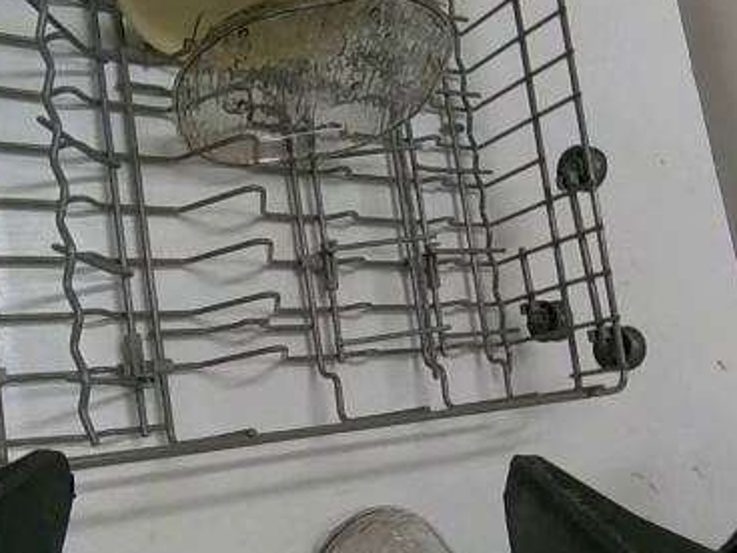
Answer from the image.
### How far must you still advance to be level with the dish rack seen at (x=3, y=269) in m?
~0.201 m

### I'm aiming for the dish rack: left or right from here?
left

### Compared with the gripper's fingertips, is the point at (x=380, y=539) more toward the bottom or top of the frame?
bottom

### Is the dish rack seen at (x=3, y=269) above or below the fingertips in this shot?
above

